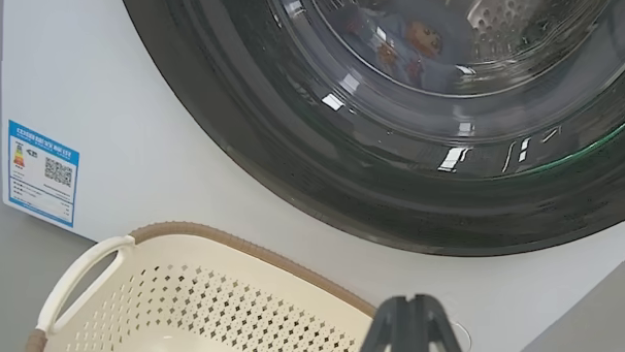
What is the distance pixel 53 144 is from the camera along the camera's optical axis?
0.499 m

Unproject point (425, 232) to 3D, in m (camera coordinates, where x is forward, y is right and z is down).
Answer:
(0.404, 0.092, 0.047)

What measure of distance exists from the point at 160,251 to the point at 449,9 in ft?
1.045

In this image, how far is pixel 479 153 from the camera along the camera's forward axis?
0.379m

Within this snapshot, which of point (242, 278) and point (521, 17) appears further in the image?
point (242, 278)

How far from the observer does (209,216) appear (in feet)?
1.659

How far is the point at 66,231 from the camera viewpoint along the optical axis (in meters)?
0.587

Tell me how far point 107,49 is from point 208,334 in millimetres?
284

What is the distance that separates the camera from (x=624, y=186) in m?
0.339

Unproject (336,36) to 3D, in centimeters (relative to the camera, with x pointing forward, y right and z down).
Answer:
(39.6, 2.0, -10.4)

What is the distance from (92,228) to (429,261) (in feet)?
1.106

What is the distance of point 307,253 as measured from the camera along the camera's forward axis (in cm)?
50.5

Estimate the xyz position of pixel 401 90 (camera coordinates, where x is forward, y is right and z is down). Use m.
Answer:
(0.399, 0.071, -0.067)

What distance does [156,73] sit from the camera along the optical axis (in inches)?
17.02

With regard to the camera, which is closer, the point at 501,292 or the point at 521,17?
the point at 521,17

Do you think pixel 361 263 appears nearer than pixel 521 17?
No

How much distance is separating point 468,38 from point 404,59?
5.2 cm

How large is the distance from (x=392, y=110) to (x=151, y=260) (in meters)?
0.251

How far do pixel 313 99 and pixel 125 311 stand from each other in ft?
0.855

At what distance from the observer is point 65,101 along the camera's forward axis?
46.9 centimetres

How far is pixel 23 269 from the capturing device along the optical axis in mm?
540
